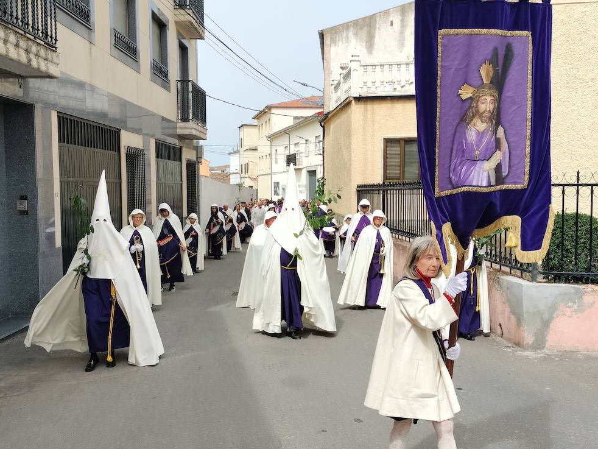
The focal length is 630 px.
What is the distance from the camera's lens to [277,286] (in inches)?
350

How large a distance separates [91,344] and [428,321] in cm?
467

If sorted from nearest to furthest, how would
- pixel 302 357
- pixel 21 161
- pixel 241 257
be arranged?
pixel 302 357 → pixel 21 161 → pixel 241 257

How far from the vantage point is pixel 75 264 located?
743 centimetres

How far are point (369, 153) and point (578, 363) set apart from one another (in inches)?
495

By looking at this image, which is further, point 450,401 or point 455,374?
point 455,374

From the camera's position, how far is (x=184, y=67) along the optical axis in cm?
2162

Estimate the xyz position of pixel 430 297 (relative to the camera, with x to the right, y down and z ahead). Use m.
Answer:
(0.80, 0.44, 3.83)

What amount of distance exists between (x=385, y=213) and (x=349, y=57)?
13282 mm

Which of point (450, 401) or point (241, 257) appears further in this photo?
point (241, 257)

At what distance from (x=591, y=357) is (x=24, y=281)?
7882 millimetres

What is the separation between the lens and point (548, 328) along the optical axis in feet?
24.5

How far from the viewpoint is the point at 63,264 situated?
1125 cm

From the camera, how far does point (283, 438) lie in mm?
4989

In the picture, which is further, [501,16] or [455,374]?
[455,374]

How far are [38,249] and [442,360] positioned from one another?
24.3ft

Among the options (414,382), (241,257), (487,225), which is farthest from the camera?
(241,257)

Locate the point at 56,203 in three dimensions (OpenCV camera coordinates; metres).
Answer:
(-3.92, -0.33, 10.38)

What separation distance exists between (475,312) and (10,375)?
224 inches

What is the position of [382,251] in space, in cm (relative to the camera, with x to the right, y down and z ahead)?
(144, 47, 1093)

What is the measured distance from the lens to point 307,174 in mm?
45568

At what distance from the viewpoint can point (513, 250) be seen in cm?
784

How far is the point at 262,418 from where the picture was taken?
5.46 m
